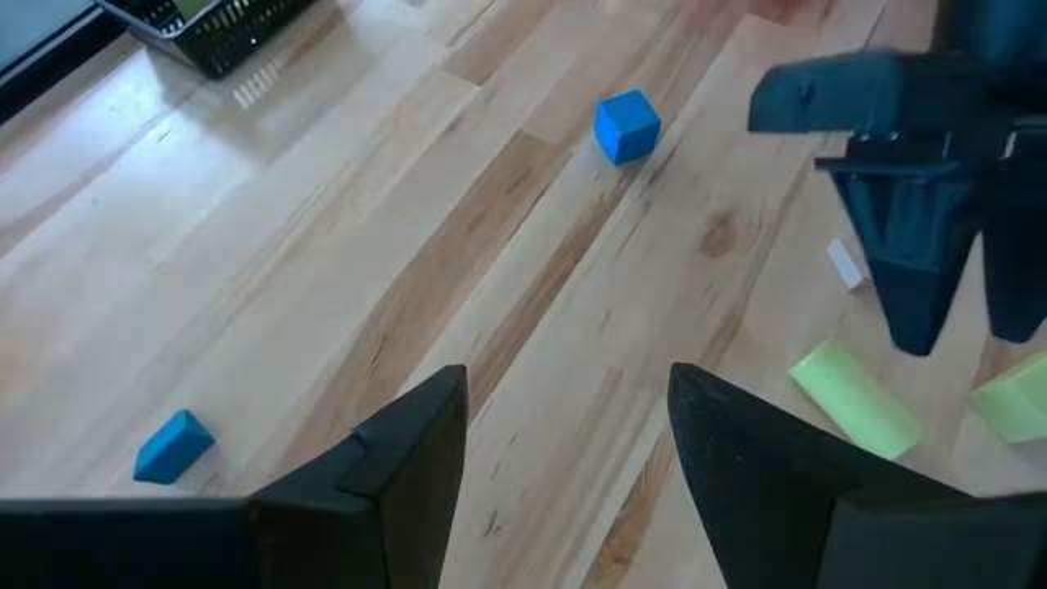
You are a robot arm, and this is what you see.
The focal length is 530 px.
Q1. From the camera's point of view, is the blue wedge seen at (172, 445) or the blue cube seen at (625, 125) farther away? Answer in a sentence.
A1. Measured from the camera, the farther of the blue cube seen at (625, 125) and the blue wedge seen at (172, 445) is the blue cube.

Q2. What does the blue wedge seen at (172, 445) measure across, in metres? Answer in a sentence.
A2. The true width of the blue wedge seen at (172, 445) is 0.025m.

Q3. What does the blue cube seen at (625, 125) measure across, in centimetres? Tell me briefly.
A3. The blue cube seen at (625, 125) is roughly 4.3cm across.

